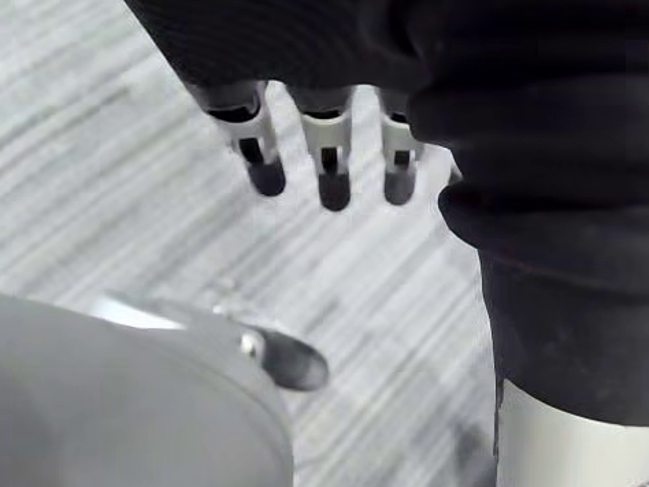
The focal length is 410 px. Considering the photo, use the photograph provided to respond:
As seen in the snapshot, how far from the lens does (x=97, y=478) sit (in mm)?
146

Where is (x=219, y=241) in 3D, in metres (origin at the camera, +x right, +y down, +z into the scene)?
(-0.144, -0.001, 0.603)

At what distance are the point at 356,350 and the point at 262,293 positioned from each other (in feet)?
0.53

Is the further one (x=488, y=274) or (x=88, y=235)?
(x=88, y=235)

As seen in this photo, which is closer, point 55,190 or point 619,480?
point 619,480

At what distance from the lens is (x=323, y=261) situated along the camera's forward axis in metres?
0.62

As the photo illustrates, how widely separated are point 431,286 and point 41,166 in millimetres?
558

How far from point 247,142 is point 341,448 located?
0.51 metres

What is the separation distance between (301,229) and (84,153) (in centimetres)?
29.8

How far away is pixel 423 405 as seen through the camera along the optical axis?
0.60 meters

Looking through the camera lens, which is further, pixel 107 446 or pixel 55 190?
pixel 55 190

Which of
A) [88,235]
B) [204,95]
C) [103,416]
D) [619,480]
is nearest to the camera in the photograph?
[619,480]

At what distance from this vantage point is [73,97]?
2.010 feet

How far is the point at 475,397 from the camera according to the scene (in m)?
0.61

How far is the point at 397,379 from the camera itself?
0.60 metres

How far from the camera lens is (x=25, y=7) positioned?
2.060 feet

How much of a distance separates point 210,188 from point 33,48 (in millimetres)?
286

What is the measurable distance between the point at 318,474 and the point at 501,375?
1.856ft

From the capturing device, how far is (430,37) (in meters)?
0.05

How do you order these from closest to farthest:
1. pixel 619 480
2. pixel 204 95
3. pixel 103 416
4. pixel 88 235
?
pixel 619 480 < pixel 204 95 < pixel 103 416 < pixel 88 235

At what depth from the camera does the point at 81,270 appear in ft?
1.85

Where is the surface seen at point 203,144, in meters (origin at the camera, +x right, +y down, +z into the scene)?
(-0.170, -0.140, 0.631)

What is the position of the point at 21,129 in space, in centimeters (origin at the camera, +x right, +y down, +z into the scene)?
(-38.4, -14.4, 59.2)
